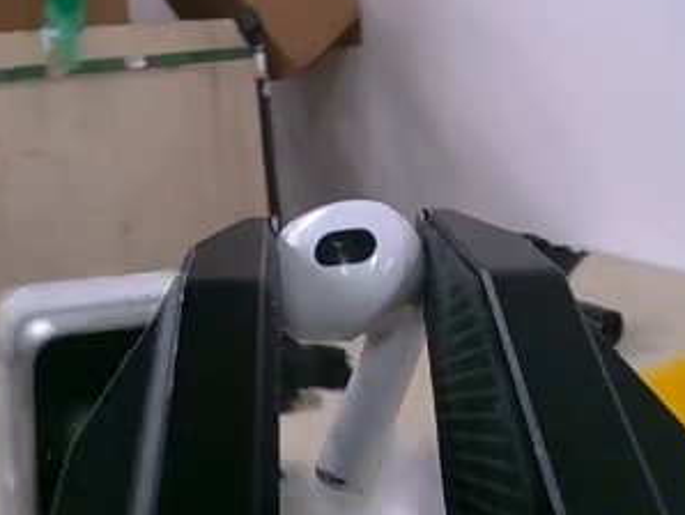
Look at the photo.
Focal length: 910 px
| foreground pick, the spot at (630,401) vs the spot at (396,277) | The spot at (630,401) |
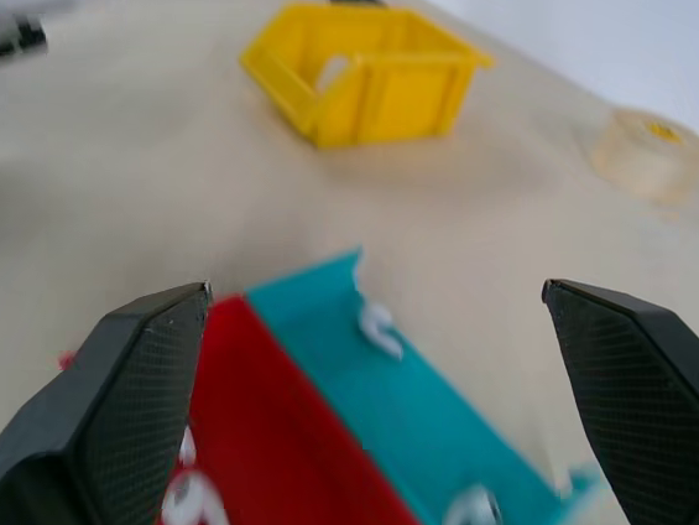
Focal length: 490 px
| foreground pick, the spot at (158,429) vs the spot at (622,198) | The spot at (158,429) |
